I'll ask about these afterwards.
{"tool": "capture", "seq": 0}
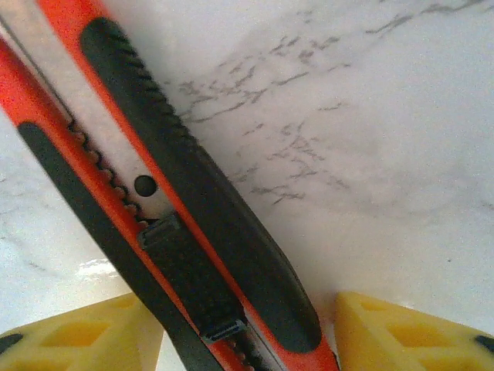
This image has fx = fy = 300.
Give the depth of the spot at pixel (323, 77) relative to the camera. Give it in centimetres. 7.3 cm, roughly.
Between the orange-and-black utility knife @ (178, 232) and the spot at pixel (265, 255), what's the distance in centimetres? Straight line: 2.2 cm.
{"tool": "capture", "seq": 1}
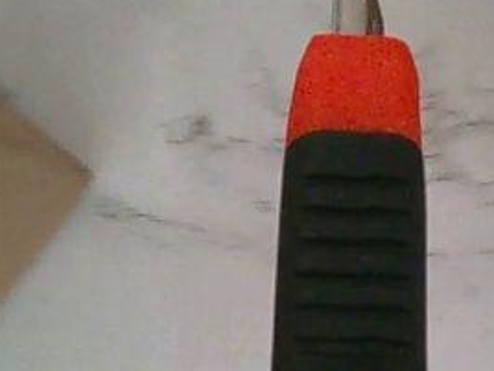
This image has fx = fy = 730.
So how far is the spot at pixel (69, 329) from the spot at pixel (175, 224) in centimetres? 4.3 cm or so.
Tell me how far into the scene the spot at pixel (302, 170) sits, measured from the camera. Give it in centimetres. Close to 7.1 cm.
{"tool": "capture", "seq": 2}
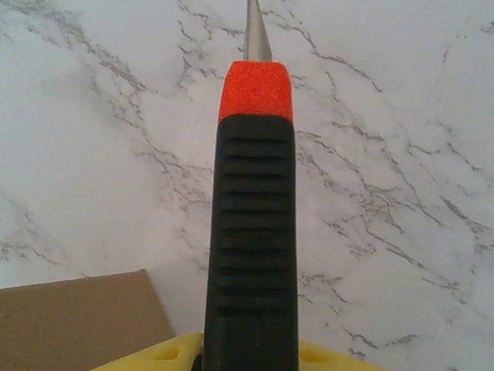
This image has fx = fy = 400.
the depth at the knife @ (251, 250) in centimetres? Somewhere near 6.4 cm.
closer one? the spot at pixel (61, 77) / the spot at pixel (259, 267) The spot at pixel (259, 267) is closest.
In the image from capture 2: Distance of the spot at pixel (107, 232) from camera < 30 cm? Yes.
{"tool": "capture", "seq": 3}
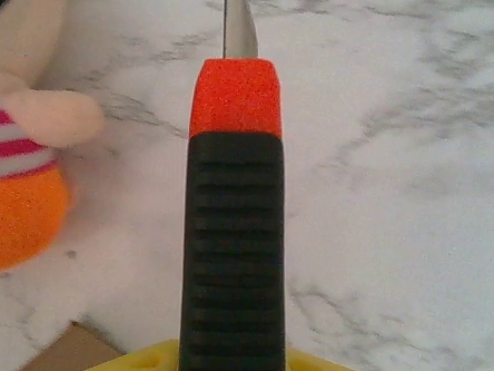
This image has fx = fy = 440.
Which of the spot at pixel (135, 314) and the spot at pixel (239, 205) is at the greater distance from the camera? The spot at pixel (135, 314) lies farther out.
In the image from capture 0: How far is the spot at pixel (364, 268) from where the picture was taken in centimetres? About 8.9 cm.
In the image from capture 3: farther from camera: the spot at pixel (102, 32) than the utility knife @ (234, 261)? Yes.
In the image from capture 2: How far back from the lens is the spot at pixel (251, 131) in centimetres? Looks like 6.8 cm.
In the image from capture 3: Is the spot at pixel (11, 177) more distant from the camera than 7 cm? Yes.
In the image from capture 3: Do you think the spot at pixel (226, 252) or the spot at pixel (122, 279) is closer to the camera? The spot at pixel (226, 252) sits closer.
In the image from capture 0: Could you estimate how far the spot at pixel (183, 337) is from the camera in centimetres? It's 8.6 cm away.
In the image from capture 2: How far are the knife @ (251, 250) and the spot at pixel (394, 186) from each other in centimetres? Roughly 13.2 cm in a straight line.
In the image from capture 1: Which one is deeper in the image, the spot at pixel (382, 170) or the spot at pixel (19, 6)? It would be the spot at pixel (19, 6).
